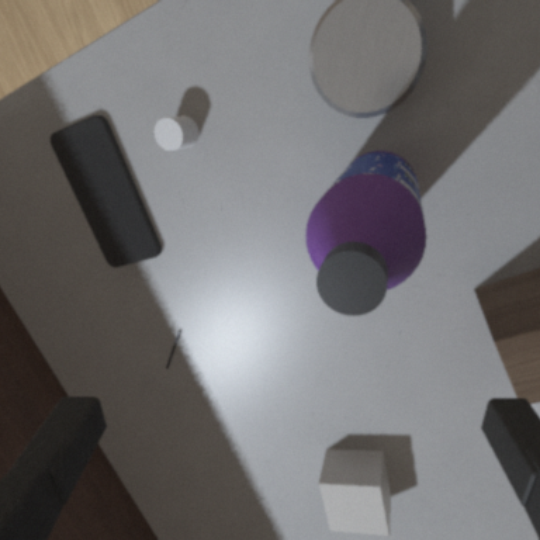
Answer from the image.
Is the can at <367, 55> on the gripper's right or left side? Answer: right
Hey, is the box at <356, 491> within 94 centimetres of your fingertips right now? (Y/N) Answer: Y
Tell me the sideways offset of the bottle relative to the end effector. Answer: 3.7 centimetres to the right
